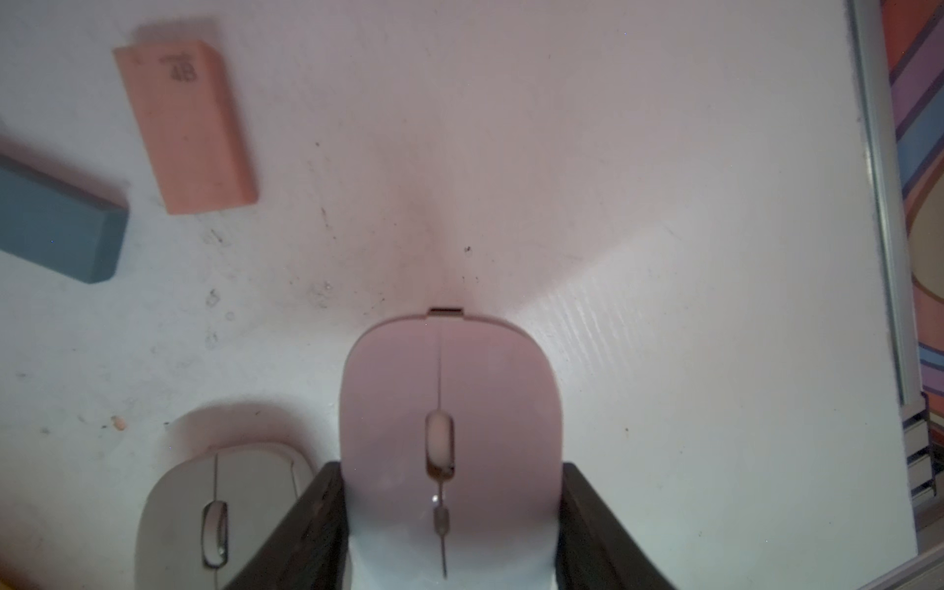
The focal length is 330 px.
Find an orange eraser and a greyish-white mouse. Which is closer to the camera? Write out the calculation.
Orange eraser: at (172, 74), depth ~ 10.2 cm
Greyish-white mouse: at (450, 400), depth ~ 7.5 cm
Comparison: 7.5 < 10.2
Closer: greyish-white mouse
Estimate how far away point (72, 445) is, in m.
0.130
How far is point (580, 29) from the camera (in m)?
0.121
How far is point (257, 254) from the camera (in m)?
0.124
